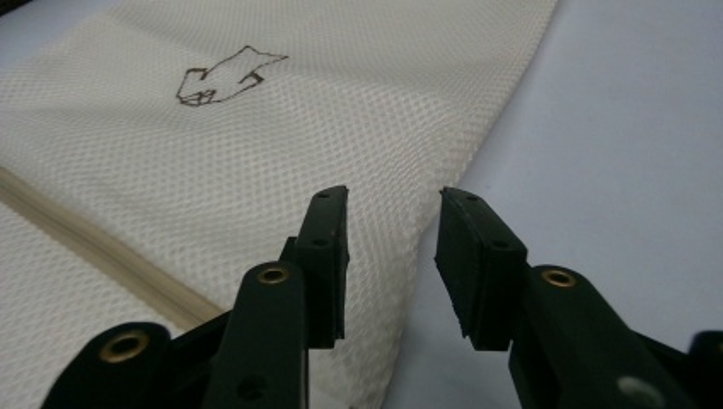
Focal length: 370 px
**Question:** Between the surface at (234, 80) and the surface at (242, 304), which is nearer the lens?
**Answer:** the surface at (242, 304)

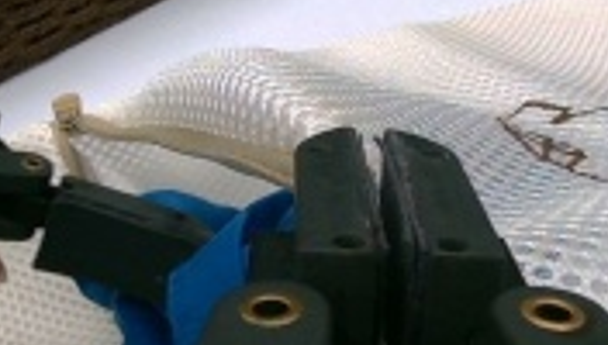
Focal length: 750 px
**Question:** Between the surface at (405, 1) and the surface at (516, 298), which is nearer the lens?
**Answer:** the surface at (516, 298)

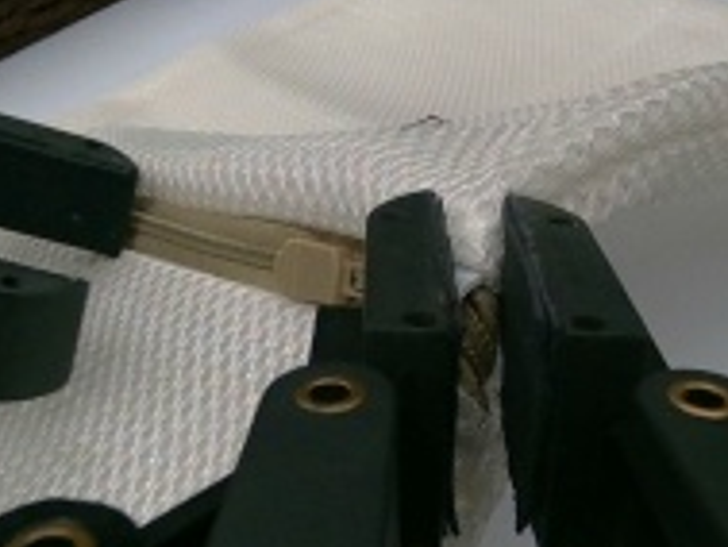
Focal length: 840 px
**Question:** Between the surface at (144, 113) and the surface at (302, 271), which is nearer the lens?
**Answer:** the surface at (302, 271)

